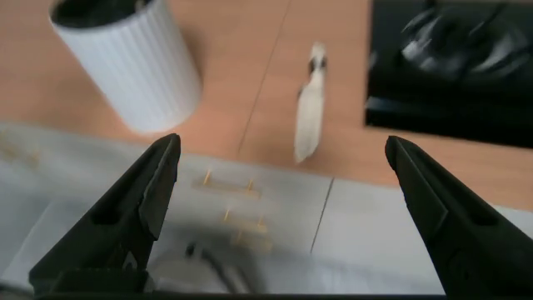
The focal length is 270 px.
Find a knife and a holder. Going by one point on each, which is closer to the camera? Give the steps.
Knife: pixel (310, 112), depth ≈ 43.2 cm
Holder: pixel (129, 67), depth ≈ 34.8 cm
Comparison: 34.8 < 43.2
Closer to the camera: holder
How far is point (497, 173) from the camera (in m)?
0.370
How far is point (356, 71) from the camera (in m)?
0.486
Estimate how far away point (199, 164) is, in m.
0.449
